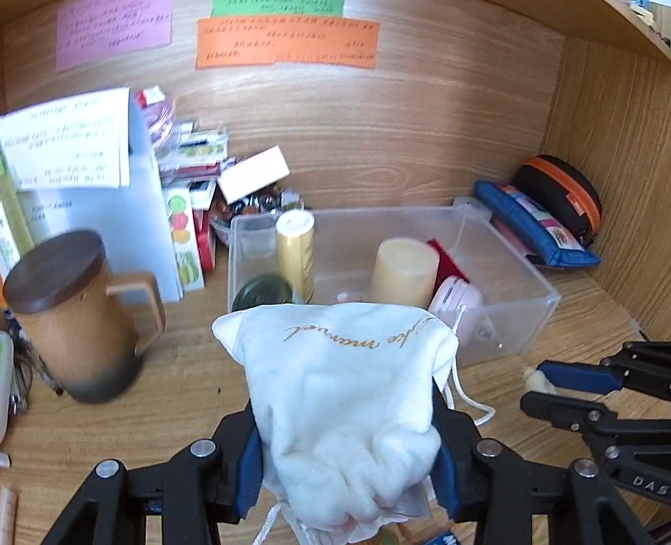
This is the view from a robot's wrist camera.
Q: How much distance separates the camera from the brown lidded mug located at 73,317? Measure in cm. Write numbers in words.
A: seventeen centimetres
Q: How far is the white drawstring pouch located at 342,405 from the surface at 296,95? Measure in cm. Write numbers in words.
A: thirty-seven centimetres
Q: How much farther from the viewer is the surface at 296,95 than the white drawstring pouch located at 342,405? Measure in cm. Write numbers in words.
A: twenty-seven centimetres
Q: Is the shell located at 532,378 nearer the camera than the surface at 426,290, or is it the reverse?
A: the shell located at 532,378
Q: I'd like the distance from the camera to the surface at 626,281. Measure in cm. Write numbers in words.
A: thirty-four centimetres
